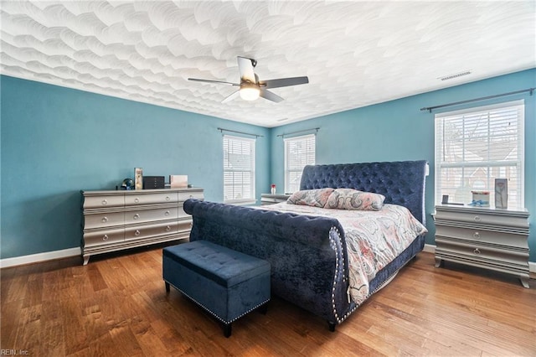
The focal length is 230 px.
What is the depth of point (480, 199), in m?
3.00
